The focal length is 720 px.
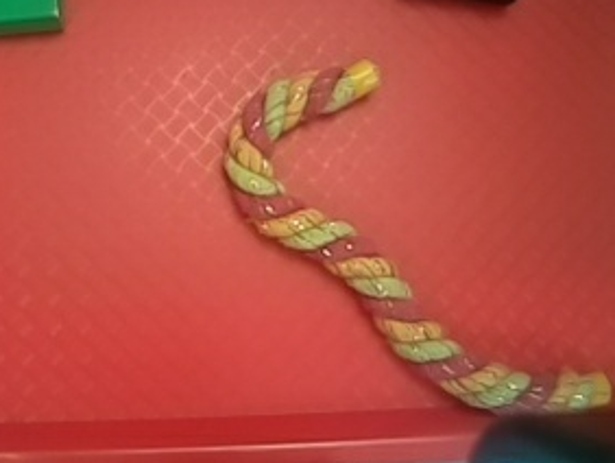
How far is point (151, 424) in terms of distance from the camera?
0.26m

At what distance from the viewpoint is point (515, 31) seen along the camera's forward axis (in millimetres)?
303

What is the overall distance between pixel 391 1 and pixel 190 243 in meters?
0.13

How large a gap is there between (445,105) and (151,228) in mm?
126

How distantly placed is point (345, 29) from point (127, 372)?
0.16 m

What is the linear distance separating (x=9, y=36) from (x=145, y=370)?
14.1 centimetres

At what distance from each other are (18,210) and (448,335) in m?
0.17

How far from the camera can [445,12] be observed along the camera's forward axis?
0.981 ft

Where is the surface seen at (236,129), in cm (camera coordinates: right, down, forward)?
(-2.7, -3.9, 27.6)

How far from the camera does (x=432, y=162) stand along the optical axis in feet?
0.96

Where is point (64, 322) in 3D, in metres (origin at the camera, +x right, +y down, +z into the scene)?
(-0.091, 0.035, 0.264)

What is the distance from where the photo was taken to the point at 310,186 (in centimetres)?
28.3

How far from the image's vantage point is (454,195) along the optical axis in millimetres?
292

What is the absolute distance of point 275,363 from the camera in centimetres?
27.6

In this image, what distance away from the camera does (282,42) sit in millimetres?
287

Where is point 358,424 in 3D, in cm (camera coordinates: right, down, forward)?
(1.9, 7.2, 27.3)

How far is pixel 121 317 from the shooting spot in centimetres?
26.8

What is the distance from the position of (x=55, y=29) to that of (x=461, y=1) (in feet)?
0.54
